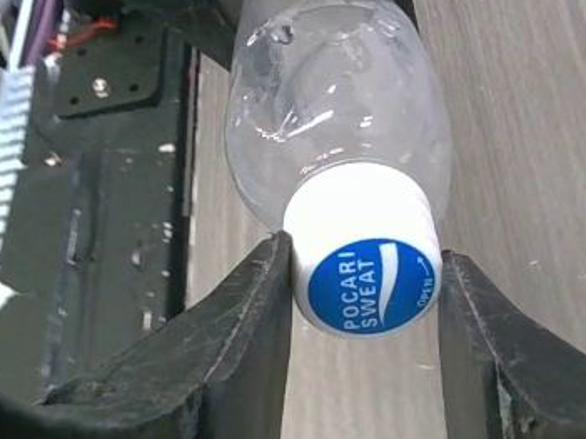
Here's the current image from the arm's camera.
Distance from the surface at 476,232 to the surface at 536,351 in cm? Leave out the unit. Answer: 26.7
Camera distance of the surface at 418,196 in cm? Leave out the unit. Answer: 14.8
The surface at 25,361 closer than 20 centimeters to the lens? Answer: No.
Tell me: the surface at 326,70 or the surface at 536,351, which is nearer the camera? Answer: surface at 536,351
